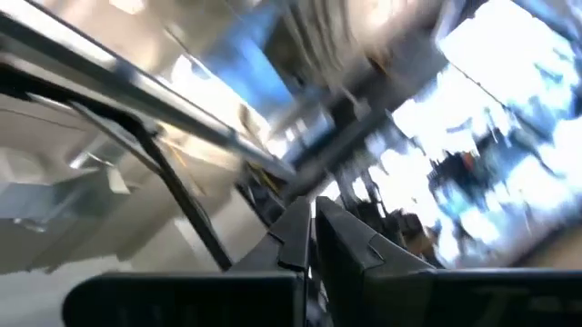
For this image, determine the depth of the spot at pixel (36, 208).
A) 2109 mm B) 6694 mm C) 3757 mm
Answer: A
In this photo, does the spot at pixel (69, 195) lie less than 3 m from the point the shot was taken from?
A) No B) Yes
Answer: B
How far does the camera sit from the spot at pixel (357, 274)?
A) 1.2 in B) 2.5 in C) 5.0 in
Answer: B
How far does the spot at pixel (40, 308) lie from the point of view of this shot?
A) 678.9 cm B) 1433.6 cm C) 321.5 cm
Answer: C
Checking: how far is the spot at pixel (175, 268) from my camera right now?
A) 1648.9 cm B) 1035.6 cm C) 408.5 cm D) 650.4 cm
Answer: C
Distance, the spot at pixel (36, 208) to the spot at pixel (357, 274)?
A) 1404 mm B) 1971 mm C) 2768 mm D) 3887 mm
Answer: C
